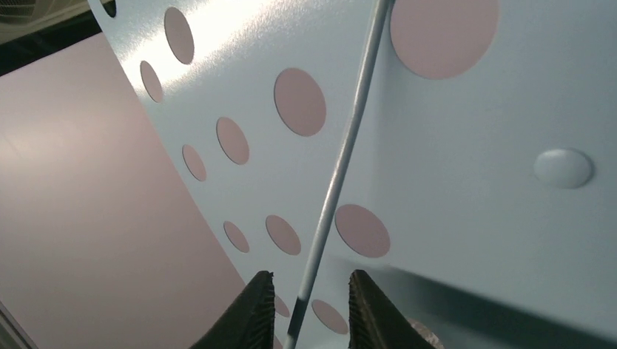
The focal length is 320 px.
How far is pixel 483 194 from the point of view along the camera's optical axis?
0.219 ft

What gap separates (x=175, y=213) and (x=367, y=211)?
26.36 inches

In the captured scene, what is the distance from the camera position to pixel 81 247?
65.7 centimetres

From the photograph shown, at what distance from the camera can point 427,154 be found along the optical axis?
0.234 feet

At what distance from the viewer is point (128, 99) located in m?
0.65

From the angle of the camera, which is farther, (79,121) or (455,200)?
(79,121)

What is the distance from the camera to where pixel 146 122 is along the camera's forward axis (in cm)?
66.0

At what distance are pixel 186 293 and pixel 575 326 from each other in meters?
0.75

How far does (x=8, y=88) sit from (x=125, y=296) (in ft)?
1.55

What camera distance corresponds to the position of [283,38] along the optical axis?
0.276 feet

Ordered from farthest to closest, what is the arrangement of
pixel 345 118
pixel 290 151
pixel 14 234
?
pixel 14 234 → pixel 290 151 → pixel 345 118

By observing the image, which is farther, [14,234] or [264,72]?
[14,234]

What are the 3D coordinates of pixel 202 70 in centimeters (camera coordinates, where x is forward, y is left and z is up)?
(11.6, 3.9, 3.8)

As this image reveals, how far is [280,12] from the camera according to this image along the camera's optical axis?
0.08 meters

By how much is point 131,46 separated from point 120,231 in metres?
0.63

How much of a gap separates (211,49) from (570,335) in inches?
4.92

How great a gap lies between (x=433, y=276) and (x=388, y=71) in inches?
2.21

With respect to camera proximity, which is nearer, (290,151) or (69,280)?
(290,151)

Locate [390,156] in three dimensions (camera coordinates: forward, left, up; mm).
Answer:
(78, -20, 4)

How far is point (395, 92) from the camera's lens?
70mm

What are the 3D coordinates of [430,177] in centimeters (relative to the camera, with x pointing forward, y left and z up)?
(7.4, -2.8, -0.1)

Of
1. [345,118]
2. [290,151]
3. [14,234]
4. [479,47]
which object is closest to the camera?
[479,47]

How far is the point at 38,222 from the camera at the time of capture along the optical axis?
63.9 centimetres
